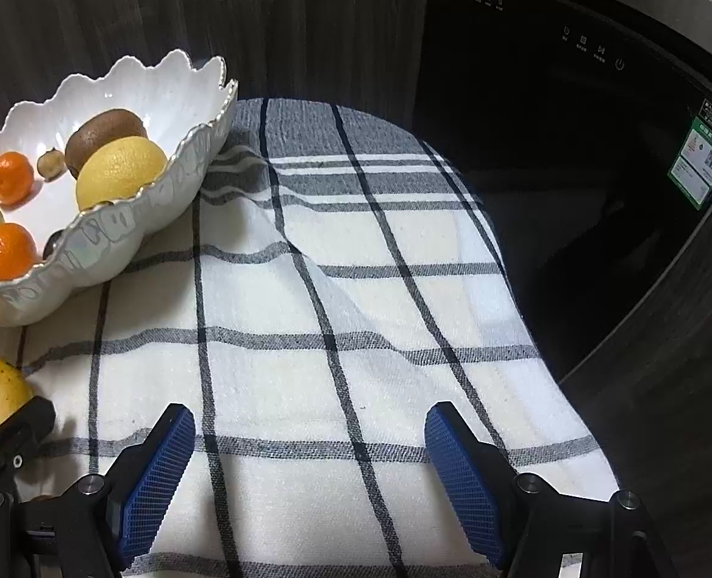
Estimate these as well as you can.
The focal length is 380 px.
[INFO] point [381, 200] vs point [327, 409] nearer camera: point [327, 409]
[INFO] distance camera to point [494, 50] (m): 0.428
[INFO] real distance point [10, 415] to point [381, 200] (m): 0.233
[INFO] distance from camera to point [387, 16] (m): 0.585
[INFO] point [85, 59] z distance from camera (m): 0.467
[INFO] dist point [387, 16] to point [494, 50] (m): 0.276
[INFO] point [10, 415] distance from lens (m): 0.096
